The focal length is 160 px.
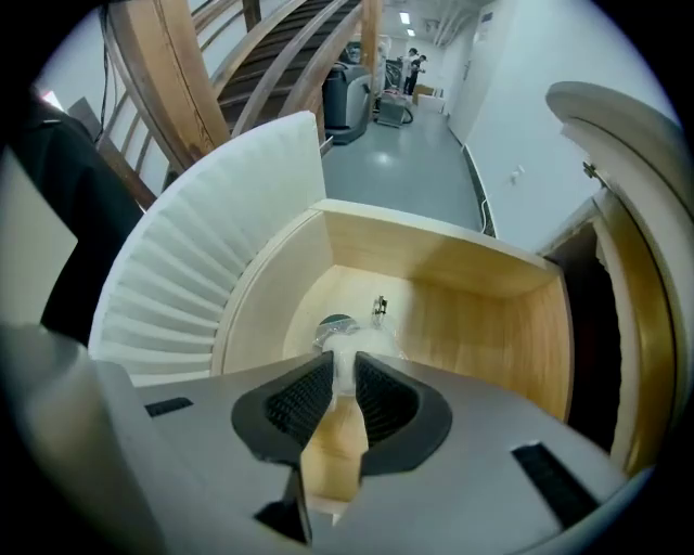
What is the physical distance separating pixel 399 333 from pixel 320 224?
150 mm

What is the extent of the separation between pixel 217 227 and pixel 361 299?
0.540 feet

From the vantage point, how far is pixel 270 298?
5.51 inches

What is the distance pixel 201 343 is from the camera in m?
0.08

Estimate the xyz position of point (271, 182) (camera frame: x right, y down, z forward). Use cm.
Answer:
(-5.1, -6.4, 9.9)

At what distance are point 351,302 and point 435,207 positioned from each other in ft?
3.70

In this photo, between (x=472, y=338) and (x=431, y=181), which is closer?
(x=472, y=338)

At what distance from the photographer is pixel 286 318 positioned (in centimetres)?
17.8

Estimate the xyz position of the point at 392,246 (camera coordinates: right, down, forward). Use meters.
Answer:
(0.046, -0.028, 0.160)

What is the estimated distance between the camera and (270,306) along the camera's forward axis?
0.14m

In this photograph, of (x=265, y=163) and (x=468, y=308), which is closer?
(x=265, y=163)

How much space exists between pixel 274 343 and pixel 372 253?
14.5cm

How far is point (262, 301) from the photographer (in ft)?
0.43

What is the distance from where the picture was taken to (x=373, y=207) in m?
0.14

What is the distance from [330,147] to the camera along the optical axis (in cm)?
123.2

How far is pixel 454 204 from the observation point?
1029 mm

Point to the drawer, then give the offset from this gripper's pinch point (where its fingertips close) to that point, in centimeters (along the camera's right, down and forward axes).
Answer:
(455,325), offset (14.8, 1.3, 7.5)

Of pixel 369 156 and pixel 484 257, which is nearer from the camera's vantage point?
pixel 484 257
